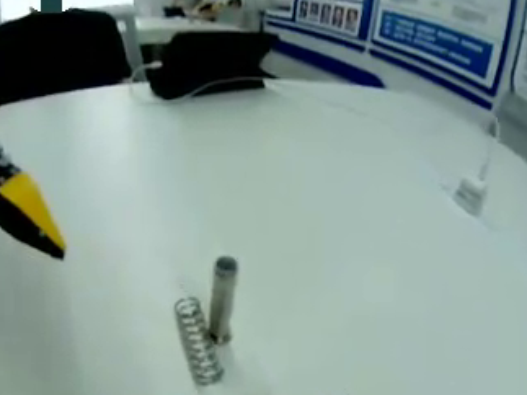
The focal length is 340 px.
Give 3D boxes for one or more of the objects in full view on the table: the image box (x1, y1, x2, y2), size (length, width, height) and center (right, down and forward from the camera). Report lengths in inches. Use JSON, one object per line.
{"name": "small metal cylinder", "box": [209, 256, 238, 344], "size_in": [0.5, 0.4, 2.3], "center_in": [-0.8, 2.2, 6.7]}

